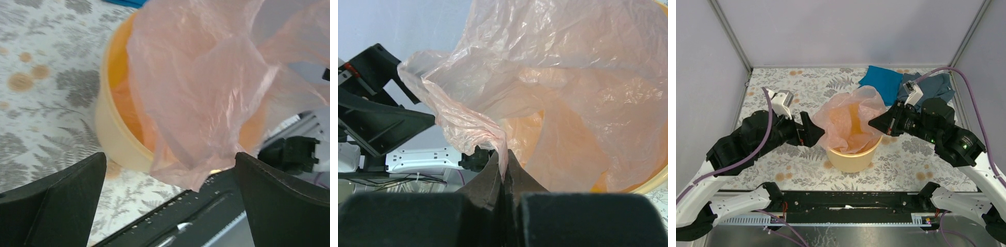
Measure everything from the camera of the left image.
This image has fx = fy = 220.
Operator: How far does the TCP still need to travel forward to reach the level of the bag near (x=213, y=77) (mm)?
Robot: 53 mm
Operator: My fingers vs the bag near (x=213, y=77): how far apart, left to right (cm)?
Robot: right: 3.1 cm
